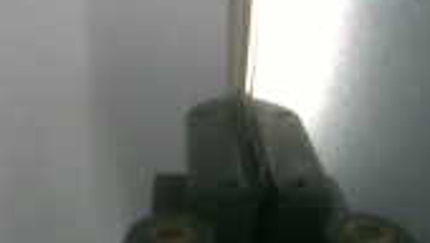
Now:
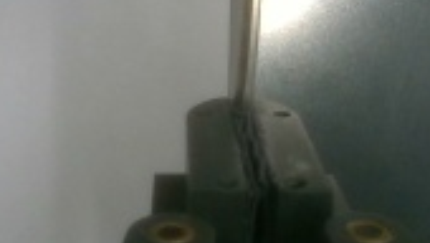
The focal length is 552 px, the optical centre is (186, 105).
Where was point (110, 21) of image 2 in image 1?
out of view
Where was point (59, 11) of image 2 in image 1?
out of view
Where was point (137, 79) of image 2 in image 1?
out of view
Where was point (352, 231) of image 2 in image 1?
on the gripper
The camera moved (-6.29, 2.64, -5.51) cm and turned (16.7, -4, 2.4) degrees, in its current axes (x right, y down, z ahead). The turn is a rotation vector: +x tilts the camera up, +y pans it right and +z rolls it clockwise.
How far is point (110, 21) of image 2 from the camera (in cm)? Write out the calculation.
Match in image 1: out of view, so can't triangulate
Depth by eye ~ 20.6 cm
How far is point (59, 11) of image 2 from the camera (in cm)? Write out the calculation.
Match in image 1: out of view, so can't triangulate
Depth by eye ~ 20.4 cm
